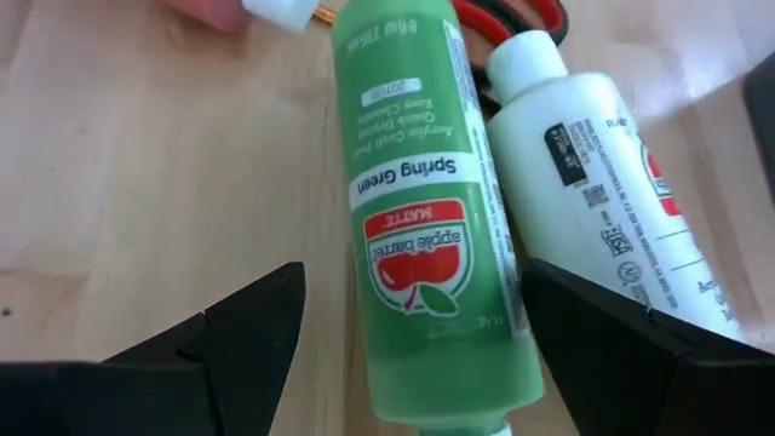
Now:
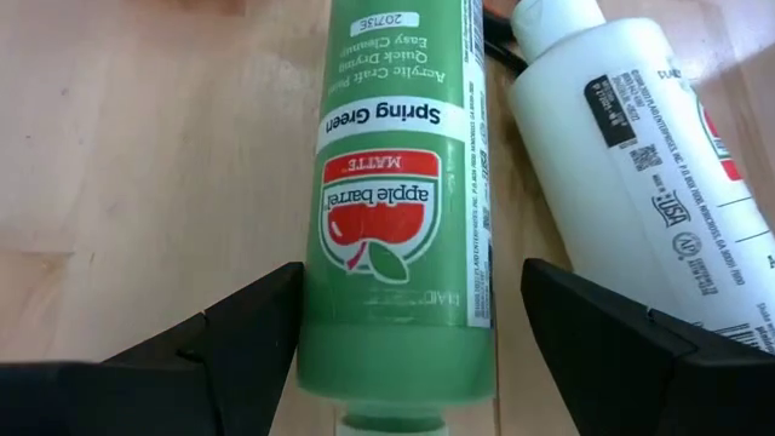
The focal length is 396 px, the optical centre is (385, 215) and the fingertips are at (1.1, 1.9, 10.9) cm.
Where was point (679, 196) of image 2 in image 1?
[624, 230]
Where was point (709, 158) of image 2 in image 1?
[649, 196]
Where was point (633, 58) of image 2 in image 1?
[586, 109]
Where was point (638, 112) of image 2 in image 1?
[589, 156]
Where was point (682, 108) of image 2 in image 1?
[627, 152]
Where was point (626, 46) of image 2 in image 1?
[580, 98]
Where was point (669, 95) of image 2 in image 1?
[616, 141]
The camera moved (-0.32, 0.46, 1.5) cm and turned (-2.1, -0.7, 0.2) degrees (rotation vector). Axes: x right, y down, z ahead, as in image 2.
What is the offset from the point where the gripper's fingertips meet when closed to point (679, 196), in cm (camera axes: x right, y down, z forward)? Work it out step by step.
Same point in image 1: (624, 230)
Lens distortion: small
With the camera's turn undone = (624, 230) rotated by (2.1, 0.7, -0.2) degrees = (631, 215)
Shift in x = 631 − 679 = -48 px
Pixels from centre = 631 − 385 = 246 px
Depth = (focal length × move right − pixels from centre × move ahead) ÷ shift = (396 × (-0.32) − 246 × 1.5) ÷ (-48) = (-126.72 − 369) ÷ (-48) = -495.72 ÷ (-48) = 10.3 cm
Right of the camera ≈ 7.8 cm
Down from the camera ≈ -0.5 cm
From the fingertips = (right, down, depth) − fingertips = (7.8, -0.5, 10.3) − (1.1, 1.9, 10.9) = (6.7, -2.4, -0.6) cm
Between the fingers? no
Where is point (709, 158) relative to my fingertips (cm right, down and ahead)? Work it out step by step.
Same point in image 1: (649, 196)
Lens distortion: small
With the camera's turn undone = (649, 196) rotated by (2.1, 0.7, -0.2) degrees = (657, 180)
Shift in x = 657 − 709 = -52 px
Pixels from centre = 657 − 385 = 272 px
Depth = (focal length × move right − pixels from centre × move ahead) ÷ shift = (396 × (-0.32) − 272 × 1.5) ÷ (-52) = (-126.72 − 408) ÷ (-52) = -534.72 ÷ (-52) = 10.3 cm
Right of the camera = (x − centre x) × depth ÷ focal length = (709 − 385) × 10.3 ÷ 396 = 8.4 cm
Down from the camera = (y − centre y) × depth ÷ focal length = (158 − 215) × 10.3 ÷ 396 = -1.5 cm
From the fingertips = (right, down, depth) − fingertips = (8.4, -1.5, 10.3) − (1.1, 1.9, 10.9) = (7.3, -3.4, -0.6) cm
Between the fingers? no
